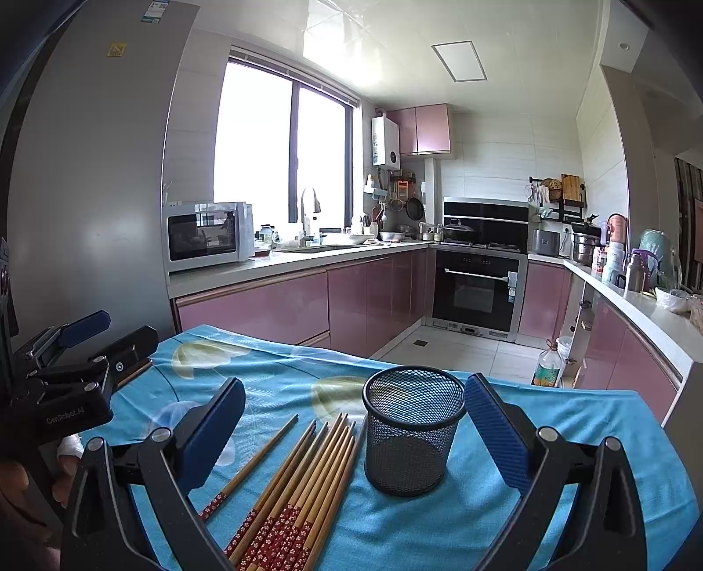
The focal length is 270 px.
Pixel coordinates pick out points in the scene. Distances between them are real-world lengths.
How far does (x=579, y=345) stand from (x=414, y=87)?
2481mm

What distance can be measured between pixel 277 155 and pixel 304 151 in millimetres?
319

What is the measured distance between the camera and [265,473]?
0.748 feet

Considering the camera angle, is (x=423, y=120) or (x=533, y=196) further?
(x=423, y=120)

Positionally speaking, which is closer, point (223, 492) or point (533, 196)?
point (223, 492)

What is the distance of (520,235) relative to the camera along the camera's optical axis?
217.2 centimetres

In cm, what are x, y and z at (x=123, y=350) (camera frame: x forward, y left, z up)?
(11.3, 13.3, -2.7)

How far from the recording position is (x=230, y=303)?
2.853 feet

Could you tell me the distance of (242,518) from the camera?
16.8 centimetres

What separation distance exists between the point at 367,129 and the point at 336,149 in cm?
41.8

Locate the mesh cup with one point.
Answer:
[413, 431]

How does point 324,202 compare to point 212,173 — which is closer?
point 212,173

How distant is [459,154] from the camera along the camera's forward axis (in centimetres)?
242.5

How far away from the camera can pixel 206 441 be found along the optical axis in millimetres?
73

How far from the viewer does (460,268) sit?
88.72 inches

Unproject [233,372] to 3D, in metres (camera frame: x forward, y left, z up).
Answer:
(0.411, 0.199, -0.113)

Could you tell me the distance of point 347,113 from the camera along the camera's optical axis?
86.23 inches

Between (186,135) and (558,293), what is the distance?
2.793 metres
